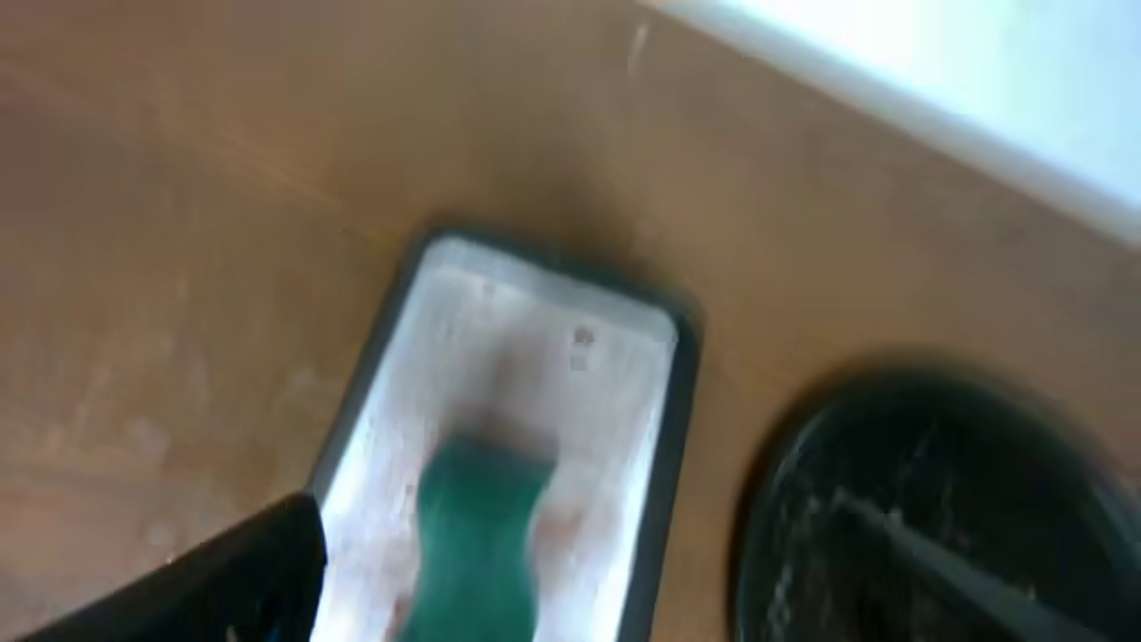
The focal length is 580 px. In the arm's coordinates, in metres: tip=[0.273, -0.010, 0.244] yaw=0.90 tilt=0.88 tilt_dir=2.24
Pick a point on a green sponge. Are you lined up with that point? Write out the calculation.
Green sponge: pixel (482, 484)
Spot straight below the gripper: (451, 548)
Error right in the image ≈ 0.013 m
Error up in the image ≈ 0.033 m
Image right, in the arm's axes = (cos(yaw), sin(yaw)) = (cos(0.90), sin(0.90)) = (0.622, 0.783)
Image up, in the arm's axes = (-sin(yaw), cos(yaw)) = (-0.783, 0.622)
Move = error right × image right + error up × image up = 0.013 × (0.622, 0.783) + 0.033 × (-0.783, 0.622) = (-0.018, 0.031) m
Goal = tip + move = (0.273, -0.010) + (-0.018, 0.031) = (0.255, 0.021) m
Length of the move = √((-0.018)² + 0.031²) = 0.036 m
Lined up (within 0.02 m)? 0.036 ≥ 0.02, so no
